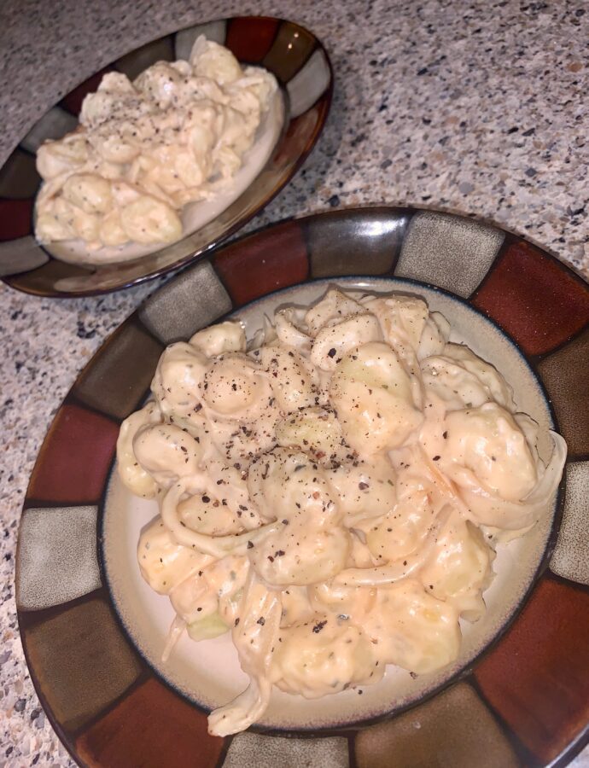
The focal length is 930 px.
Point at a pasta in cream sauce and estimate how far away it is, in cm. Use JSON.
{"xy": [329, 493], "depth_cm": 36.5}
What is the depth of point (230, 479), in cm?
39.1
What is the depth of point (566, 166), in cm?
47.4
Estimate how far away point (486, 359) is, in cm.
40.9
